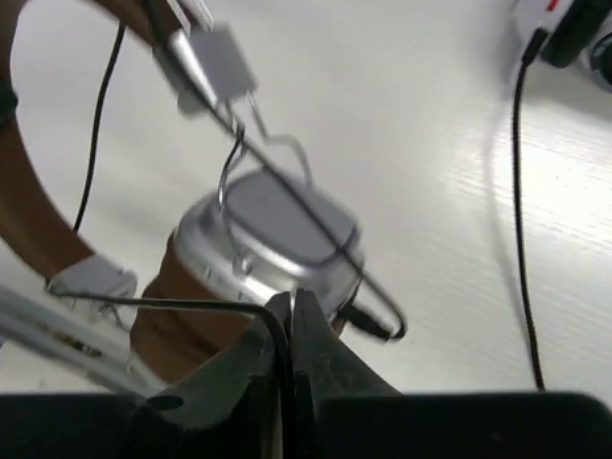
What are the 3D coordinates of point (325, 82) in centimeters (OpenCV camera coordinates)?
(1.5, -11.4, 40.7)

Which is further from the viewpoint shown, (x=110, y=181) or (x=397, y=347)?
(x=110, y=181)

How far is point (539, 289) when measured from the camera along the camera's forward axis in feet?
1.171

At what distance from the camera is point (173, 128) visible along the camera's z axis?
42.8 cm

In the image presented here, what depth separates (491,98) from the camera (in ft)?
1.250

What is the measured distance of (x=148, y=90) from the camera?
1.434 feet

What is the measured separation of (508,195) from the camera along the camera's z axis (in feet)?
1.213

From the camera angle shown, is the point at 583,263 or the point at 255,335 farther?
the point at 583,263

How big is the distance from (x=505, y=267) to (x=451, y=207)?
0.057 m

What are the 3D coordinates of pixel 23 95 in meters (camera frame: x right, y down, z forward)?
(-0.249, -0.118, 0.461)

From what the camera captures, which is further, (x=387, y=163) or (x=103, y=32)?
(x=103, y=32)

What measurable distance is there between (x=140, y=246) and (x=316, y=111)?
17.6cm

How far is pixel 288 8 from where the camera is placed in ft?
1.384

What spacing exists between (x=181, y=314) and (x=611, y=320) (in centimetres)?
29.4

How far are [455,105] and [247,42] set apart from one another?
173 mm

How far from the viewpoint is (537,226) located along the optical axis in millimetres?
363

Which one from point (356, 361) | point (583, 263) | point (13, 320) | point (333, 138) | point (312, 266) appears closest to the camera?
point (356, 361)

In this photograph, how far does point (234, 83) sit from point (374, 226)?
0.750 ft

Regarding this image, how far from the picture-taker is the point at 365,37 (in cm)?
40.6

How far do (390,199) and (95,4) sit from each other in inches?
9.94

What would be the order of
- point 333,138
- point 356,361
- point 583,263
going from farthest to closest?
point 333,138 > point 583,263 > point 356,361

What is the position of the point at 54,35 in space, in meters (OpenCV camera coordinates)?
(-0.222, -0.172, 0.462)

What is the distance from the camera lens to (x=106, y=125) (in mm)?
440
